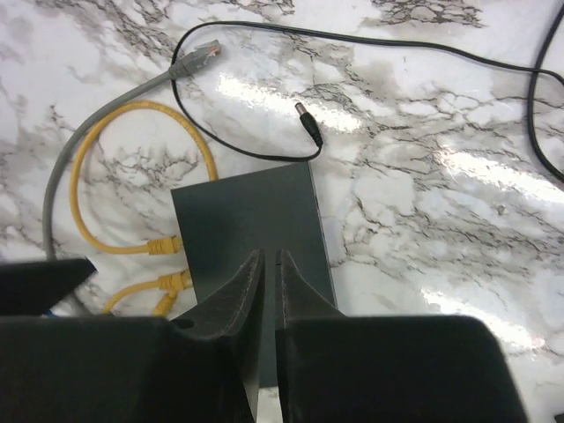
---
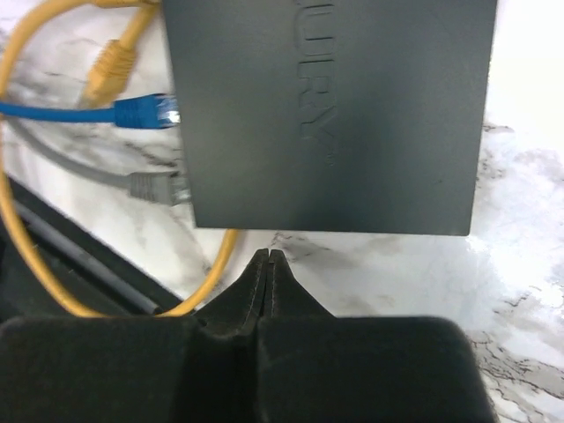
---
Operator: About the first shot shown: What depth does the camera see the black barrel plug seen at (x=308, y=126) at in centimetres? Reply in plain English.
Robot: It's about 24.2 centimetres away.
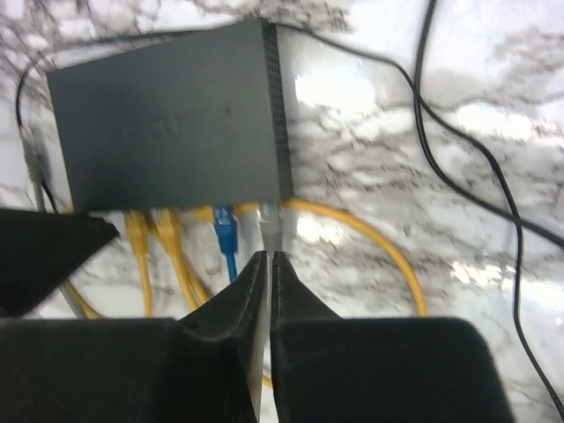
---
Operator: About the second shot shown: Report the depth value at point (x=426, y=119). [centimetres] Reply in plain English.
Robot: About 10.4 centimetres.
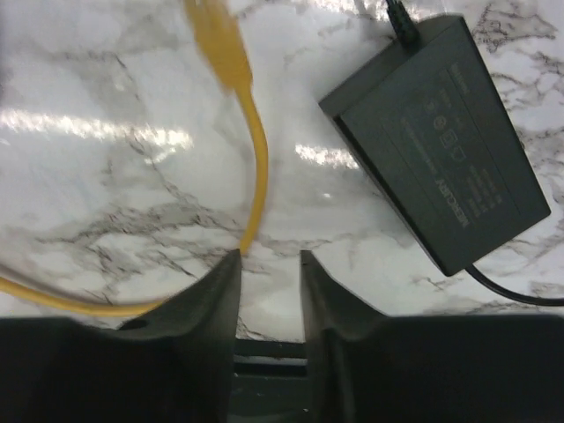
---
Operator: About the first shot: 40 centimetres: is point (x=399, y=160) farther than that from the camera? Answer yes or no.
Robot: no
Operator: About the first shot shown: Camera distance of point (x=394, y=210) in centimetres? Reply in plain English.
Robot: It's roughly 24.3 centimetres from the lens.
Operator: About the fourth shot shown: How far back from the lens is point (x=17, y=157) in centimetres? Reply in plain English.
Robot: Maybe 16.2 centimetres.
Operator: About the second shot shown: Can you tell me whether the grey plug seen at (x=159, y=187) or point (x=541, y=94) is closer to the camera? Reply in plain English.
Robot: Point (x=541, y=94) is nearer the lens.
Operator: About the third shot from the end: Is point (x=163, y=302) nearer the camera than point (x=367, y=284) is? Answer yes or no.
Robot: no
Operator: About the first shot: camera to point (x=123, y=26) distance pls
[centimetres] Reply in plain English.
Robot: About 27.3 centimetres from the camera.
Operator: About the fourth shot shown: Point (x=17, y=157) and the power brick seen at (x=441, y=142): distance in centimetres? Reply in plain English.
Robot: 19.2 centimetres
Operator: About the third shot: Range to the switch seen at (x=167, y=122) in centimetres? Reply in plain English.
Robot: About 20.4 centimetres.
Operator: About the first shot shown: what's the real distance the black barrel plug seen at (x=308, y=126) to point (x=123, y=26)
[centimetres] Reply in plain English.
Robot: Straight line: 17.3 centimetres.
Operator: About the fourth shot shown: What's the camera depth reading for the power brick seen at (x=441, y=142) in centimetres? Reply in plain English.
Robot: Depth: 14.0 centimetres.
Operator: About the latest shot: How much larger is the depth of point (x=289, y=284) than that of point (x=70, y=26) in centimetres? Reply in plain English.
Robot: Close to 7.1 centimetres.
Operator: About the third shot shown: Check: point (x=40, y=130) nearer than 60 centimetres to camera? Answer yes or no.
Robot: yes
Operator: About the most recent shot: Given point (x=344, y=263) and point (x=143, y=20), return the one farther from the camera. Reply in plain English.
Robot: Point (x=344, y=263) is deeper.
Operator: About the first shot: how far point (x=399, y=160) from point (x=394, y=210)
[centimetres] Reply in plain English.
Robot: Straight line: 3.4 centimetres.
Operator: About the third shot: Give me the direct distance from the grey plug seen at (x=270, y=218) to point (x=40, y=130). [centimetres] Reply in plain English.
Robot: roughly 21.6 centimetres
